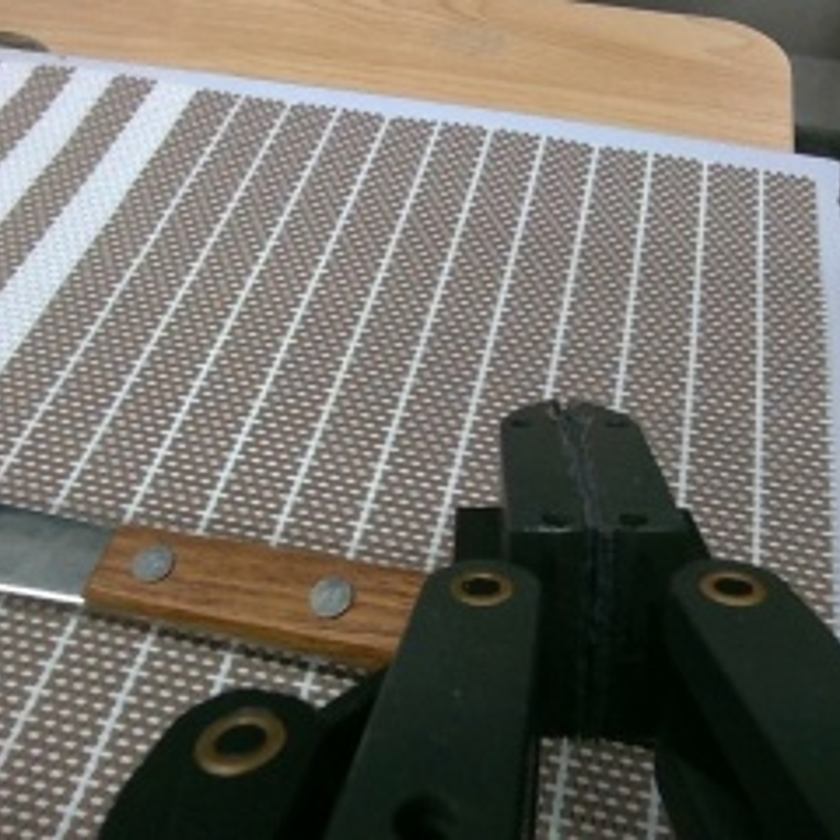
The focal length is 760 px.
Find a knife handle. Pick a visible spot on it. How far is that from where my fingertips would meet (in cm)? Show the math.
Where the fingertips would meet: pixel (559, 463), depth ~ 11.2 cm
Knife handle: pixel (236, 586), depth ~ 11.0 cm
Ahead = object depth - fingertip depth = 11.0 - 11.2 = -0.2 cm
Right of the fingertips ~ -4.7 cm
Down from the fingertips ~ 1.8 cm
Straight-line distance = sqrt(ahead**2 + right**2 + down**2) = sqrt((-0.2)**2 + (-4.7)**2 + 1.8**2) = 5.0 cm
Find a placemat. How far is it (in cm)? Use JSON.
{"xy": [183, 302], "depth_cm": 15.1}
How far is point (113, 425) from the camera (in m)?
0.134
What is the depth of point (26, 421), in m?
0.135
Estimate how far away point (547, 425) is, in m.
0.096
